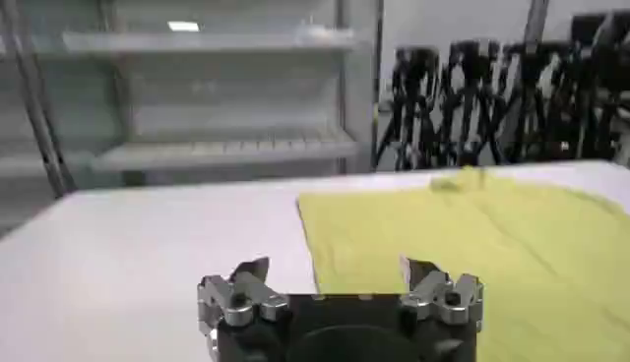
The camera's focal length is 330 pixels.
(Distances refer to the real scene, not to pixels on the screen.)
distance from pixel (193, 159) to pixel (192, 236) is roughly 64.6 centimeters
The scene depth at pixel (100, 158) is 106.9 centimeters.
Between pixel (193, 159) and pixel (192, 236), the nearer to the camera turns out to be pixel (192, 236).
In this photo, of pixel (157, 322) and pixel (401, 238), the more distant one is pixel (401, 238).
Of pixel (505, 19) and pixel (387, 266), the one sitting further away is pixel (505, 19).
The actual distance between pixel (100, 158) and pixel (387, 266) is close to 105.9 centimeters.
